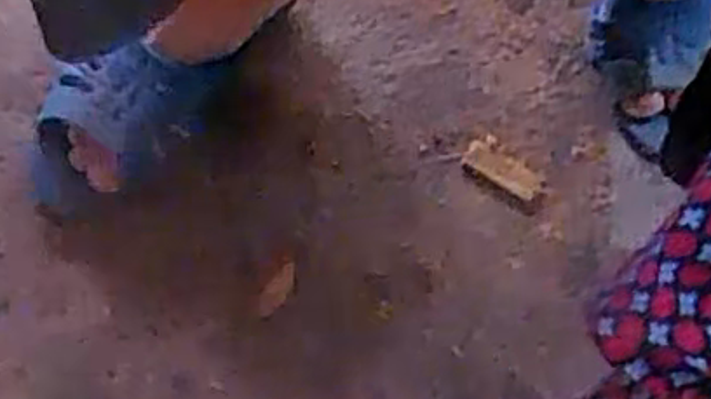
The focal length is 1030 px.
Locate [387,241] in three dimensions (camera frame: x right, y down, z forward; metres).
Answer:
(0.018, 0.024, 0.586)

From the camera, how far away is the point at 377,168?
60.6cm

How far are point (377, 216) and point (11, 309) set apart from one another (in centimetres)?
21.0

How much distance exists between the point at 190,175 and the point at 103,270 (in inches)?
3.00

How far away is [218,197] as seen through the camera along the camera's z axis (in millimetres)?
583

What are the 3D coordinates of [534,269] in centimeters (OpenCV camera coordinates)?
(9.8, 3.9, 58.2)

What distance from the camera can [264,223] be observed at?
0.580 meters

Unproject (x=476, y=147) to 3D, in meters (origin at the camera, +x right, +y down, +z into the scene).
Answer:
(0.071, -0.031, 0.618)

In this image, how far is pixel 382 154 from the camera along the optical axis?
2.003 ft

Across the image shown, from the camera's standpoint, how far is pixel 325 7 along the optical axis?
2.155ft

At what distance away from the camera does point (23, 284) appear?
548 mm

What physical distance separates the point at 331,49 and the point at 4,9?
21.0cm

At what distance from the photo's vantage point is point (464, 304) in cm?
57.2

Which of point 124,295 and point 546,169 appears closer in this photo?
point 124,295

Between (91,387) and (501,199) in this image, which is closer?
(91,387)

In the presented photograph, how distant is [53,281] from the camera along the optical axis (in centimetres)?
54.9

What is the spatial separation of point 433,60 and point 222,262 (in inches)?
7.53

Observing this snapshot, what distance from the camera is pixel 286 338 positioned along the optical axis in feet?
1.806

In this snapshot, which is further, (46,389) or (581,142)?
(581,142)

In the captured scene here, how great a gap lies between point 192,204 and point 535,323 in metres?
0.199

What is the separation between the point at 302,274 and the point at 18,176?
174 mm
